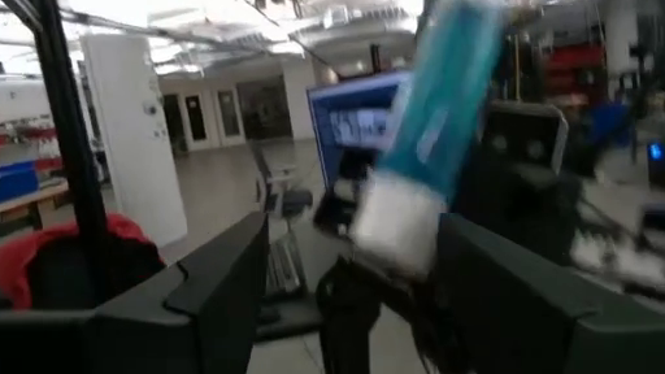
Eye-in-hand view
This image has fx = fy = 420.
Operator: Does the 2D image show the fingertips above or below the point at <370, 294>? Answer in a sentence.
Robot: The fingertips appear above the point at <370, 294> in the 2D image.
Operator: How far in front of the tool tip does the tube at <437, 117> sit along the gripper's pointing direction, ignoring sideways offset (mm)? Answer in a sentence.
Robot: For the fingertips to be even with the tube at <437, 117>, the arm must advance 18mm.
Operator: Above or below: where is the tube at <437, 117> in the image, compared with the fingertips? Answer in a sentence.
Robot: In the image, the tube at <437, 117> is above the fingertips.
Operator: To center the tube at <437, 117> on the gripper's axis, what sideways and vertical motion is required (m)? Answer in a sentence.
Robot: Aligning the claw with the tube at <437, 117> in the end effector's frame takes 0.024m to the right and 0.025m up.
